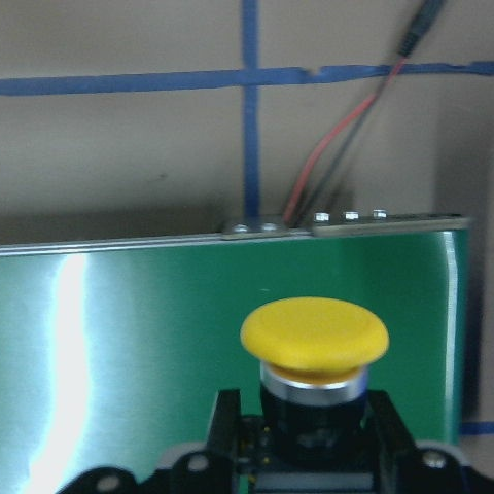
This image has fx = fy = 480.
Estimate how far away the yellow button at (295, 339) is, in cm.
14.1
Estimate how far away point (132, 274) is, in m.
0.242
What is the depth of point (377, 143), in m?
0.298
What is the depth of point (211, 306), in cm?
24.6
